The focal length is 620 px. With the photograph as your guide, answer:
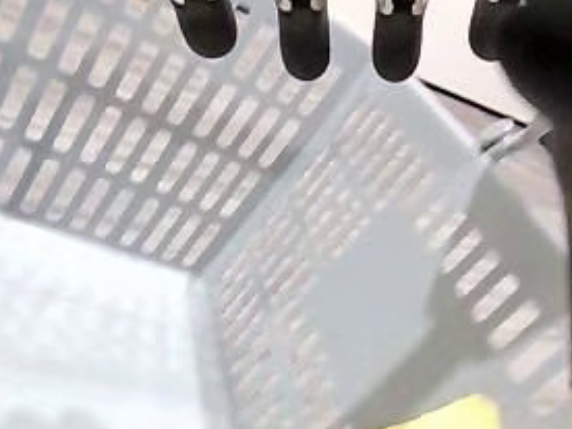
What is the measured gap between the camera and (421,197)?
26.8cm

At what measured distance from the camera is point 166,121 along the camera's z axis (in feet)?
1.12

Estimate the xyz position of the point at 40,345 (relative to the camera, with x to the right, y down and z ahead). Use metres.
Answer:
(-0.111, 0.060, 0.308)

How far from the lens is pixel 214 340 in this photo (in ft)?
1.18

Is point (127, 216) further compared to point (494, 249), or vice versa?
point (127, 216)

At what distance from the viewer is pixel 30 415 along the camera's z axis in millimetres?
283

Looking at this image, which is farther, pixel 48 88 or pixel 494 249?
pixel 48 88

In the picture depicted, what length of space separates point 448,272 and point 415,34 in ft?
0.33

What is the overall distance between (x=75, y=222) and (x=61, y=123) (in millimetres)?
60

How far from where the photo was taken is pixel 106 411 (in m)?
0.30

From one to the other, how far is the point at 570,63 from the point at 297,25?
13.2 cm

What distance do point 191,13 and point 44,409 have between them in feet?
0.65

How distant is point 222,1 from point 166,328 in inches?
8.89

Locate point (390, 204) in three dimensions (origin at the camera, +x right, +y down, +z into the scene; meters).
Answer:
(0.048, -0.005, 0.283)

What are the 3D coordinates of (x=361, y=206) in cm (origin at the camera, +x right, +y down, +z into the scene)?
(3.7, -0.4, 29.9)

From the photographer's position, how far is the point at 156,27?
31.3 cm

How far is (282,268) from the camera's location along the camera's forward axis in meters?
0.33

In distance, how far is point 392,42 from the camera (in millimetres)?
182

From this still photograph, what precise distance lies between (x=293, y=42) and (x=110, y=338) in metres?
0.20

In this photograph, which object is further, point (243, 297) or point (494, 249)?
point (243, 297)

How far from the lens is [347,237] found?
30.0cm
